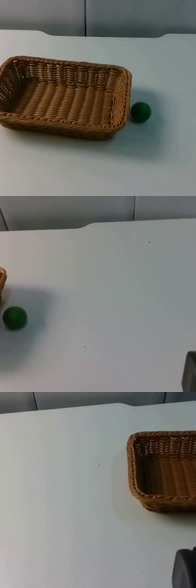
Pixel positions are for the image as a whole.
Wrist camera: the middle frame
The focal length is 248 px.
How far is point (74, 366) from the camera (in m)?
0.43
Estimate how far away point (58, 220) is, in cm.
80.7
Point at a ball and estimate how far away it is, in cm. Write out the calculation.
Pixel: (15, 317)
Edges: (15, 306), (15, 330)
Span in pixels = 330 - 306 = 24 px
Physical span ~ 4.7 cm
Distance from the camera = focal length * physical span / span in pixels = 248 * 4.7 / 24 = 48.6 cm
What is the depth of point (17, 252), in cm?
67.5
